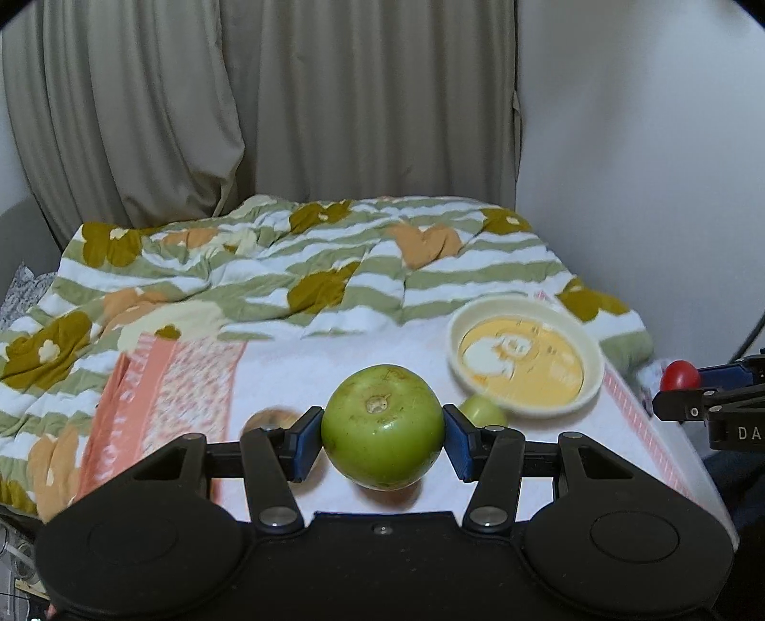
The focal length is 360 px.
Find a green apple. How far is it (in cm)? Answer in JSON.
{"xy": [383, 419], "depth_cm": 12.5}
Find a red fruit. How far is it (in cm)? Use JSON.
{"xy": [681, 376], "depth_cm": 16.2}
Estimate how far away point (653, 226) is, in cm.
70.3
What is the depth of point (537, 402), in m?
0.369
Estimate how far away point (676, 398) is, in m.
0.154
